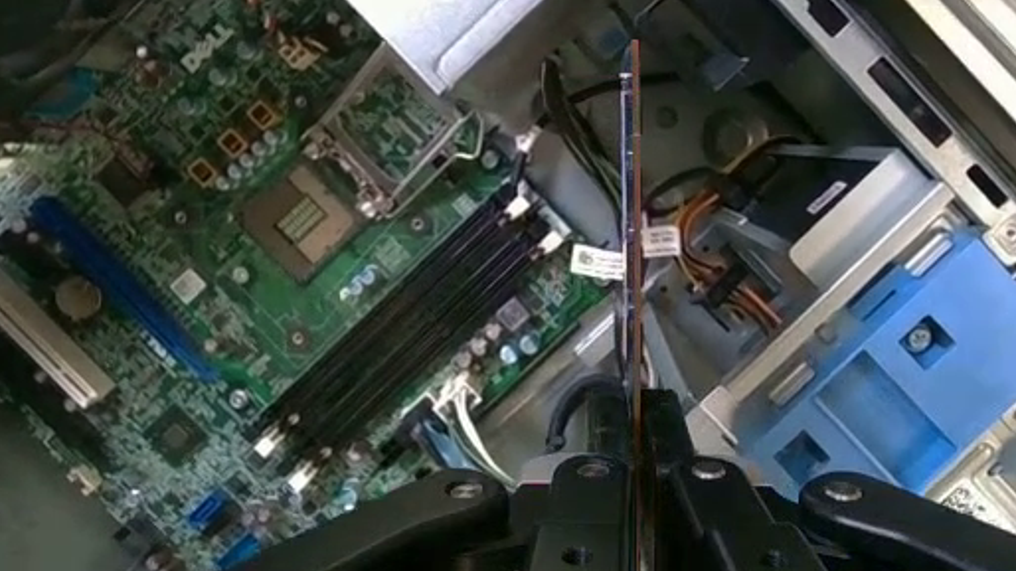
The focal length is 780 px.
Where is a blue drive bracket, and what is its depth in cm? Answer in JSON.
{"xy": [935, 352], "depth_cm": 19.9}
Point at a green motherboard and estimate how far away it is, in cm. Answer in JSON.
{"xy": [167, 147], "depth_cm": 34.6}
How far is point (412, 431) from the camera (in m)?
0.343
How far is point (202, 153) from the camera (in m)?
0.346
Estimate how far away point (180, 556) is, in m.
0.354
